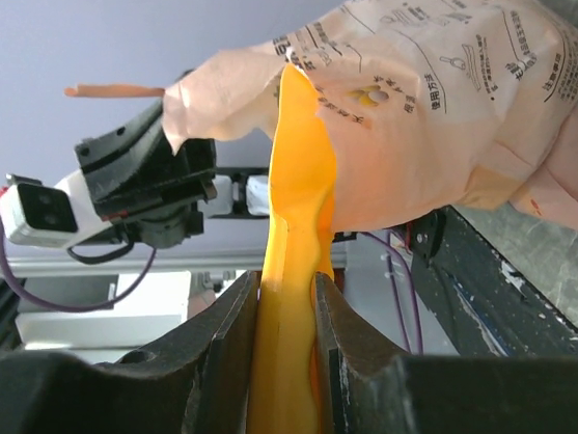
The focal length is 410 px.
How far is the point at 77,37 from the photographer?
662 mm

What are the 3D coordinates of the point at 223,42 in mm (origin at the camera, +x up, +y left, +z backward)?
(291, 108, -686)

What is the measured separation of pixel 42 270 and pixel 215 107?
27.62 inches

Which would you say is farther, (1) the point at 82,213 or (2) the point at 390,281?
(2) the point at 390,281

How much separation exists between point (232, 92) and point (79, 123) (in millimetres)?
585

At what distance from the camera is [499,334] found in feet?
1.083

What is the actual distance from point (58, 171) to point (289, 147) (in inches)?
28.07

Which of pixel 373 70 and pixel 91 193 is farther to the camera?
pixel 91 193

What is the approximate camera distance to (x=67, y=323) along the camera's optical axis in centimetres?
322.8

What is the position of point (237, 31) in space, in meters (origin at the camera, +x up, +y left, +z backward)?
(0.306, 0.085, -0.681)

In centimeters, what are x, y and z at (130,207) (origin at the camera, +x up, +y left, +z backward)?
(0.8, 12.5, -32.5)

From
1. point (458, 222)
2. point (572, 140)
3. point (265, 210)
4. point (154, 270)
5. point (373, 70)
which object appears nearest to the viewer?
point (373, 70)

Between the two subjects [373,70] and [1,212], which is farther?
[1,212]

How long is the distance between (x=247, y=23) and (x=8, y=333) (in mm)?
3595

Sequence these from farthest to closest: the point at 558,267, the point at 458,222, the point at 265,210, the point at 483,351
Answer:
the point at 265,210 → the point at 458,222 → the point at 483,351 → the point at 558,267

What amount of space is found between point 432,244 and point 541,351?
0.585 ft

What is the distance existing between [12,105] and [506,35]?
75.8 cm

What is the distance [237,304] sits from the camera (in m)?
0.105

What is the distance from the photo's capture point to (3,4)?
0.634 meters

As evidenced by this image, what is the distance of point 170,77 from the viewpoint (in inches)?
27.38

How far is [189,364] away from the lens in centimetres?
6.2

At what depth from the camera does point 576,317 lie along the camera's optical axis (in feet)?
0.830

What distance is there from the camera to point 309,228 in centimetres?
14.5
